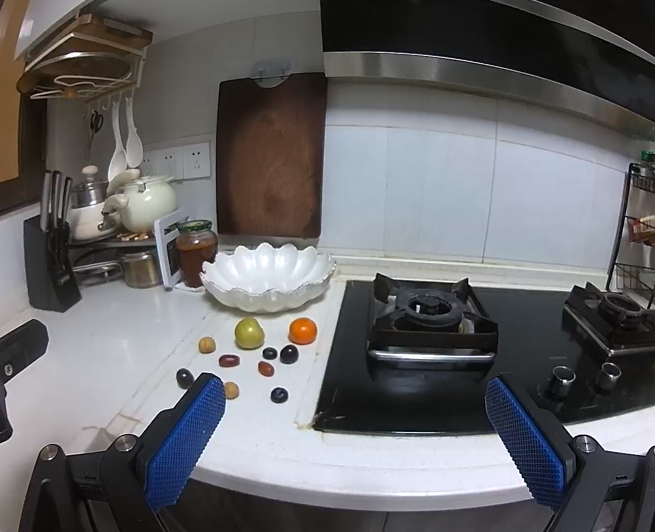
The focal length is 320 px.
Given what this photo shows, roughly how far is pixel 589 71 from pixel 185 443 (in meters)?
0.833

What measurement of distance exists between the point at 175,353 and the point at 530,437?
1.682 feet

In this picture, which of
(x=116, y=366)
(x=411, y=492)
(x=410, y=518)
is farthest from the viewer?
(x=116, y=366)

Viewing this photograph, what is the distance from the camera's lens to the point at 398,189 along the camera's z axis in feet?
2.343

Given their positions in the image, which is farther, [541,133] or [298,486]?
[541,133]

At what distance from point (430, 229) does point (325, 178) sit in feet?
0.908

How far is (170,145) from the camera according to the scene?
2.466ft

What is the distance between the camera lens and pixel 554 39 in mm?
403

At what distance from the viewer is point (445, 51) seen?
1.585 ft

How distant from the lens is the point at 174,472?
68 millimetres

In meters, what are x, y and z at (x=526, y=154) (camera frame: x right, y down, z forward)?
(0.471, -0.277, 0.626)

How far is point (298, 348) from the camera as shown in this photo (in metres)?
0.490

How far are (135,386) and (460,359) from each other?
48.5 centimetres

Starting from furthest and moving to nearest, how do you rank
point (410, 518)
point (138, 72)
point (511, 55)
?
point (138, 72), point (511, 55), point (410, 518)

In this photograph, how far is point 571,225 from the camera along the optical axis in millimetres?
659

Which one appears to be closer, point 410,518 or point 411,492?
point 411,492

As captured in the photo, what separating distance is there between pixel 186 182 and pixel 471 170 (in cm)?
72.1

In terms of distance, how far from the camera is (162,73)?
0.683 metres

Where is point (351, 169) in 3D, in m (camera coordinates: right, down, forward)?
(0.053, -0.224, 0.714)

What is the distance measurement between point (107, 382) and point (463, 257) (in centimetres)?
79.1

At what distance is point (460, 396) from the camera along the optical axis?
36.7 centimetres

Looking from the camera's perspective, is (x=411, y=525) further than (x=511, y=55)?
No

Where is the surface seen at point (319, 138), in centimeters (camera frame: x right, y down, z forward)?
(-2.1, -28.3, 67.3)
